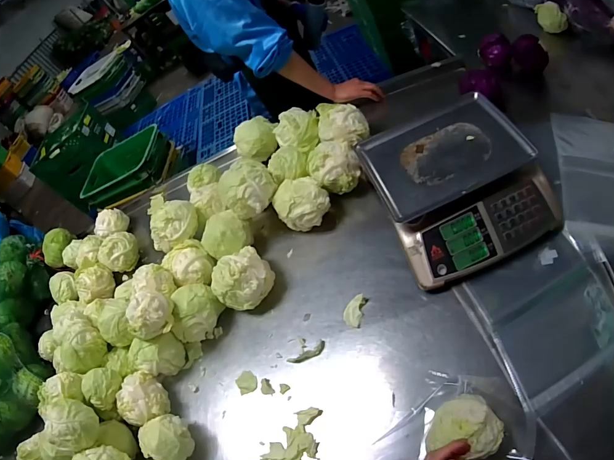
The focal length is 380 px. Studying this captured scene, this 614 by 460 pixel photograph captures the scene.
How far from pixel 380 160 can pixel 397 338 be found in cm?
36.8

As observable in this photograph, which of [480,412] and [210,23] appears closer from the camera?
[480,412]

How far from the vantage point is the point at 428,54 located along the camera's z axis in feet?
5.275

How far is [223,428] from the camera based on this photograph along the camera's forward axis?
2.339 ft

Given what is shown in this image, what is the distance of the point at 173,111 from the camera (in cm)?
377.0

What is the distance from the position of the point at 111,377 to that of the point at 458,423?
2.408ft

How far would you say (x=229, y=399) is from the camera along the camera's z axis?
0.747m

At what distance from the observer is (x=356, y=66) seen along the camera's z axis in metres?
2.722

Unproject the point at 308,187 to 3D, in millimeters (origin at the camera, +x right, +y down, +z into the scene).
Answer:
(4, -94, 849)

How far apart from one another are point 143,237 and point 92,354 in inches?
20.45

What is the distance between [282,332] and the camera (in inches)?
31.67

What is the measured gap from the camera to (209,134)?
2955 mm

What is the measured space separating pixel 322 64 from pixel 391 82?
78.31 inches

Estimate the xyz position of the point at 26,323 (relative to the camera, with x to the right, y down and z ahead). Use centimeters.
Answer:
(-116.1, 37.5, 122.9)

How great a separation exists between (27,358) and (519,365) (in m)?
1.384

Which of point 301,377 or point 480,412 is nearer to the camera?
point 480,412

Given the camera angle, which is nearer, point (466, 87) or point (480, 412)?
point (480, 412)

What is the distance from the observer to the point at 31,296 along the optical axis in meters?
1.224

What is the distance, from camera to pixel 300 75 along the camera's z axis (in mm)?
1039

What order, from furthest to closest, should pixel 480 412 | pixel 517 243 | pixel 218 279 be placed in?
pixel 218 279
pixel 517 243
pixel 480 412

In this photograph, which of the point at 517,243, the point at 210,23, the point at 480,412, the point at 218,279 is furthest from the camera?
the point at 210,23

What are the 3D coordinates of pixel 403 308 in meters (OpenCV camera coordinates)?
(0.194, 0.149, 0.722)

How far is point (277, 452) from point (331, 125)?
0.760 meters
